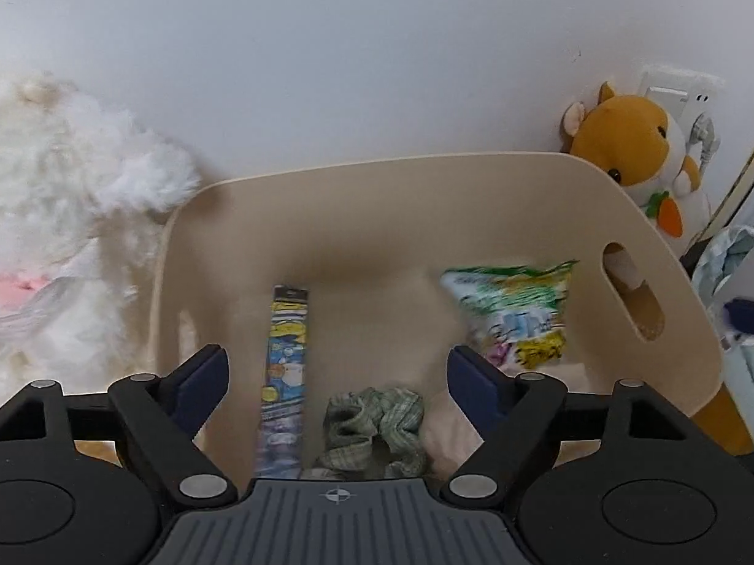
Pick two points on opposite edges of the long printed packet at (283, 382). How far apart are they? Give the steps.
Actual size ≈ 2.5 cm
Edges: (265, 381), (304, 384)
Size in pixels = √((304 − 265)² + (384 − 381)²) = 39 px
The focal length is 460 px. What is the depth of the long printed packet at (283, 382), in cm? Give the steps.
Depth = focal length × actual size / size in pixels = 460 × 2.5 / 39 = 29.5 cm
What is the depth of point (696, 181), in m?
0.300
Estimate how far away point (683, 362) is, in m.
0.218
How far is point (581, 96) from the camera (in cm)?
32.5
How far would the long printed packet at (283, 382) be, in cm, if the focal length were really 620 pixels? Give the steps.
Depth = focal length × actual size / size in pixels = 620 × 2.5 / 39 = 39.7 cm
